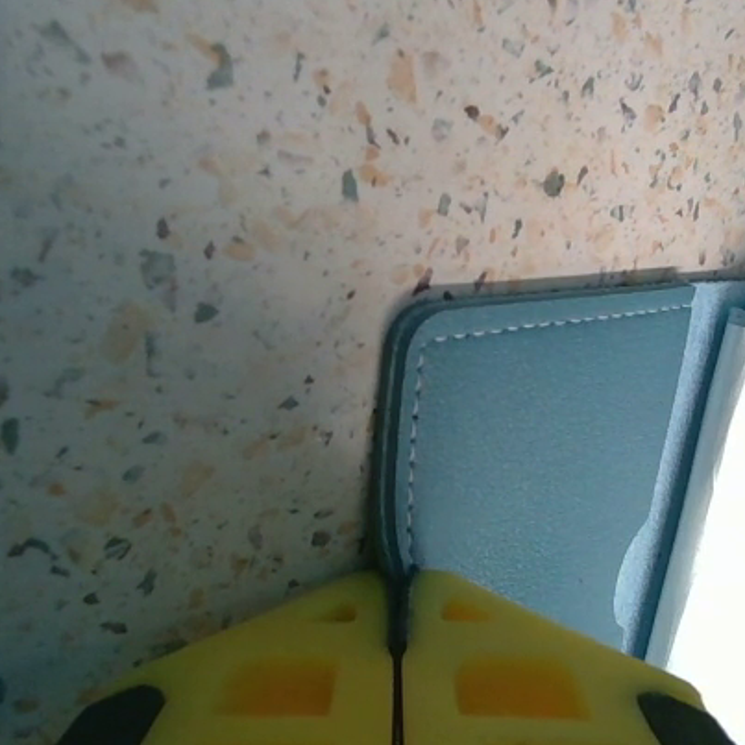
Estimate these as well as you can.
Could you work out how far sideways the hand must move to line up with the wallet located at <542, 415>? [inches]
0.8 right

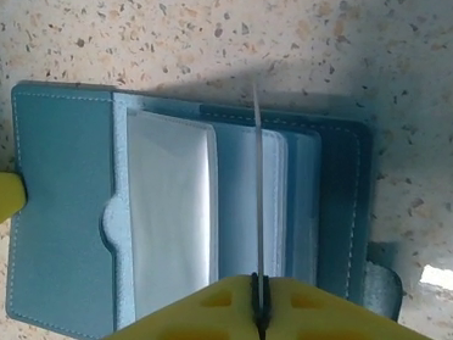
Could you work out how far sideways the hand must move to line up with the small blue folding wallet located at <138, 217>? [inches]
1.7 left

